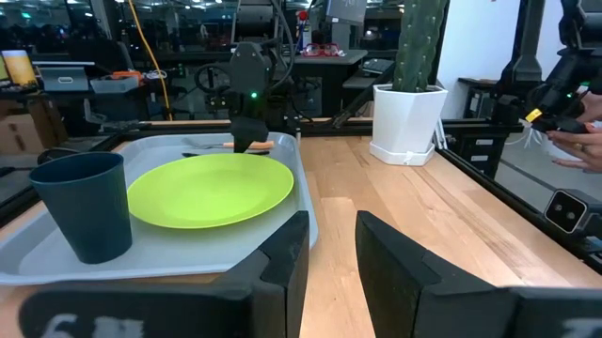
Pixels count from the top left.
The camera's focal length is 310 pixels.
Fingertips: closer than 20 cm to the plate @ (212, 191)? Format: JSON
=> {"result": false}
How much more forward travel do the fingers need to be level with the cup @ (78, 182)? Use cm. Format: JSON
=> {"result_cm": 16.4}
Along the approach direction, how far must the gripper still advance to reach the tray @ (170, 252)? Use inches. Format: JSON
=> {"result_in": 7.9}
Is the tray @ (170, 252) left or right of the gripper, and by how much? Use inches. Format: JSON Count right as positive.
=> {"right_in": -6.5}
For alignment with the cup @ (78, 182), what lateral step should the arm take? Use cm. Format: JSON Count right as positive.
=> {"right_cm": -22.1}
